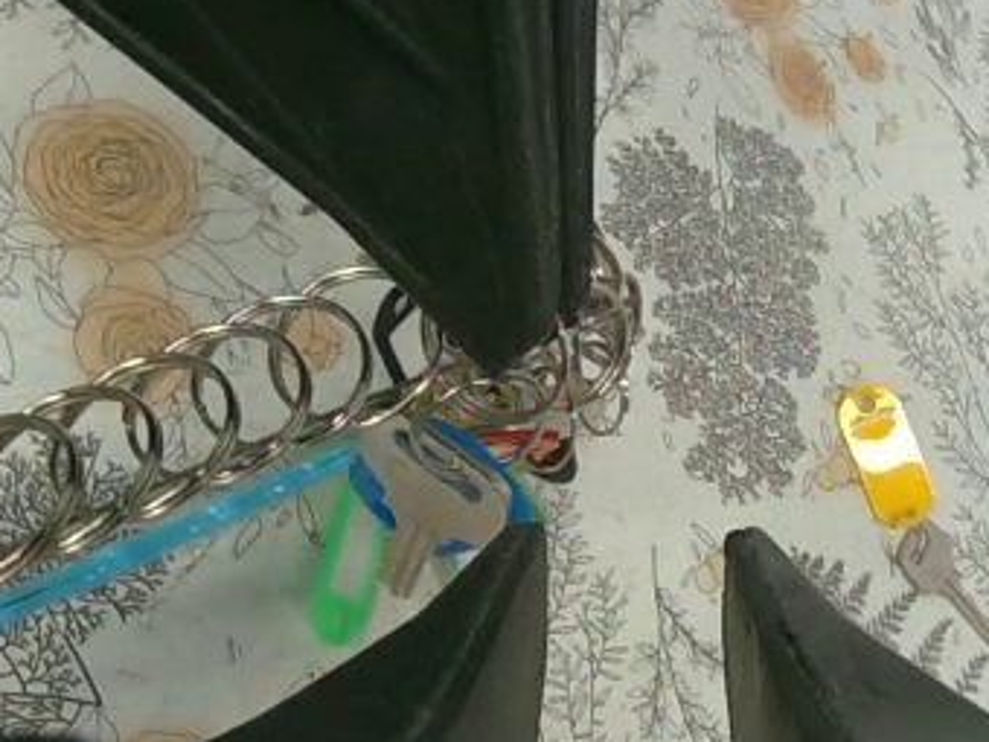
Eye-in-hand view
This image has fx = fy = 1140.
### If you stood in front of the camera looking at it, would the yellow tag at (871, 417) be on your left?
yes

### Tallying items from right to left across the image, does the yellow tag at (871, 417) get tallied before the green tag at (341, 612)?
yes

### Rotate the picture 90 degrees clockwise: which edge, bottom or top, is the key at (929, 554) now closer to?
bottom

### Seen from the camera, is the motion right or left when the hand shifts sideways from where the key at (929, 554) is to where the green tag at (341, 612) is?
left

